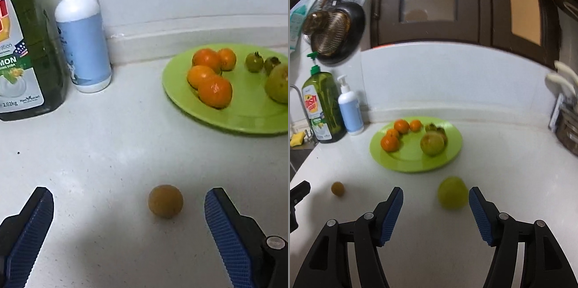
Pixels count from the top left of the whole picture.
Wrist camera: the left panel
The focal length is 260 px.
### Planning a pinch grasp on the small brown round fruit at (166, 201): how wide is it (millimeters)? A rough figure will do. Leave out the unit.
28

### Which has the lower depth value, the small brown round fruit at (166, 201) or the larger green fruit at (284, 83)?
small brown round fruit

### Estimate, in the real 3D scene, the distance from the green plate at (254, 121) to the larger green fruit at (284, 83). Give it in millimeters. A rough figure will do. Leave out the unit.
60

